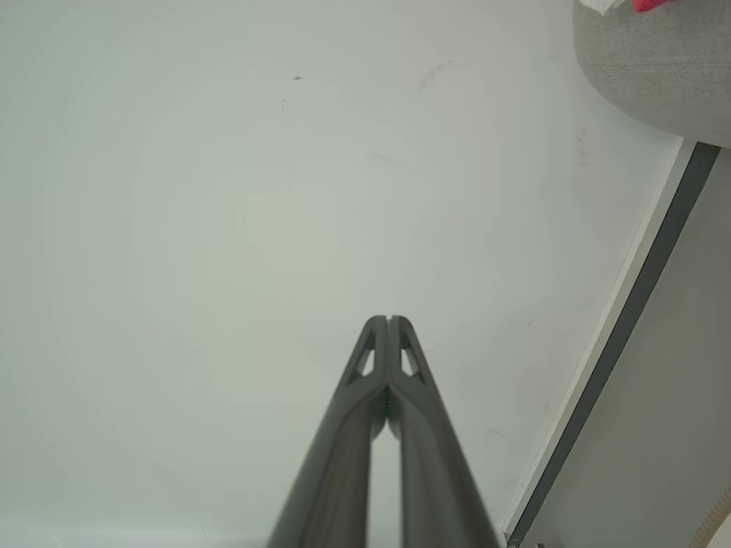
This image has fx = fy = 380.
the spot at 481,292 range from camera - 59.0 cm
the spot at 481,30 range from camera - 44.8 cm
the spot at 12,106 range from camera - 48.9 cm
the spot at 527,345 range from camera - 63.1 cm
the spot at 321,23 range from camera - 45.1 cm
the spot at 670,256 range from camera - 56.2 cm
